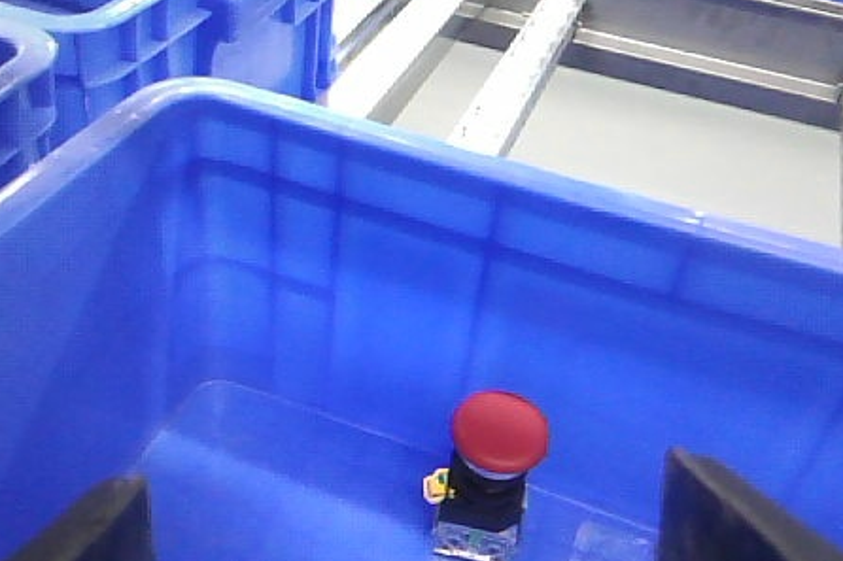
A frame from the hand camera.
Input: distance camera the red button
Output: 13.7 inches.
Input: Would a move to the left bring the gripper in line with the red button?
Output: No.
